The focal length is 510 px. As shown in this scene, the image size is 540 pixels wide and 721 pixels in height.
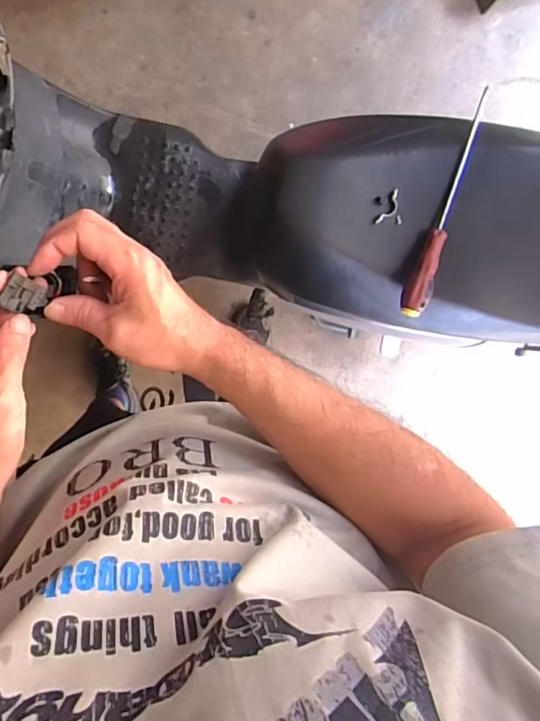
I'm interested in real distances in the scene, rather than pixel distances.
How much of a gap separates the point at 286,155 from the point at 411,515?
1.608 ft

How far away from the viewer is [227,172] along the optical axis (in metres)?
1.097

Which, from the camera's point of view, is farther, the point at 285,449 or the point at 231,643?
the point at 285,449

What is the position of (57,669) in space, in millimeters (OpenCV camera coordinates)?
(-97, 137, 241)

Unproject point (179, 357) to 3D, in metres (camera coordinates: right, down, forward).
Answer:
(-0.064, -0.004, 0.355)

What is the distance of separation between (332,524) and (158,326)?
191 millimetres

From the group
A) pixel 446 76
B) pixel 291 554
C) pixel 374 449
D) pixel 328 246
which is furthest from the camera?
pixel 446 76

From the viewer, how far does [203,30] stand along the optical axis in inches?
52.26

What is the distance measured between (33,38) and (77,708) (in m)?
1.547

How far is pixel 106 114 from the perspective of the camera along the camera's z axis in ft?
3.393

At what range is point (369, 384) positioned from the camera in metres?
1.652

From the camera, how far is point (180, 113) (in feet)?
4.433

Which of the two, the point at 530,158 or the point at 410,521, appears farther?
the point at 530,158

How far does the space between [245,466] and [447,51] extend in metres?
1.665

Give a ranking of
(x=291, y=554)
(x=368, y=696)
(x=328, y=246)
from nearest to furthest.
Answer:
(x=368, y=696)
(x=291, y=554)
(x=328, y=246)

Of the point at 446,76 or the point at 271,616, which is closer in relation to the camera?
the point at 271,616

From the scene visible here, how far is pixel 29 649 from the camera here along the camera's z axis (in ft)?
0.801

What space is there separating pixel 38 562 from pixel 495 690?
0.246 meters

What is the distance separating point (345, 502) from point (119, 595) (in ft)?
0.580

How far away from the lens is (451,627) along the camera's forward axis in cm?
26.6

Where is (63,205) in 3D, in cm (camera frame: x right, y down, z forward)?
(-41.0, -31.0, 94.7)

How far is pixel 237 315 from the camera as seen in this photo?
57.37 inches

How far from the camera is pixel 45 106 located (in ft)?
2.823
